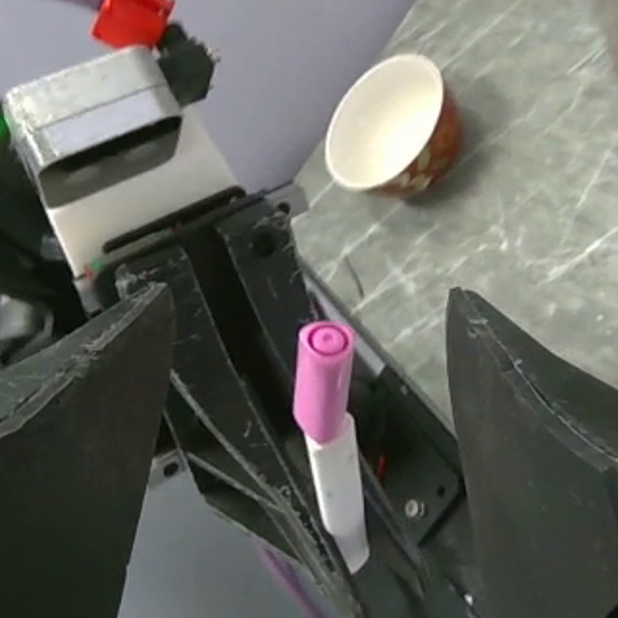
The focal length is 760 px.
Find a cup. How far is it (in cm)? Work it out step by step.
Pixel: (395, 126)
Opposite edges: (329, 174), (450, 94)
Apparent span = sqrt((450 - 329)^2 + (174 - 94)^2) = 145 px
True span ≈ 11.5 cm
Distance from the camera = focal length * true span / apparent span = 760 * 11.5 / 145 = 60.3 cm
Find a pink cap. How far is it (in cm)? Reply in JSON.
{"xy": [322, 382], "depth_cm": 16.6}
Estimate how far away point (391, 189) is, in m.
0.576
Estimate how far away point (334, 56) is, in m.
0.746
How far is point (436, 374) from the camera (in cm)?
53.8
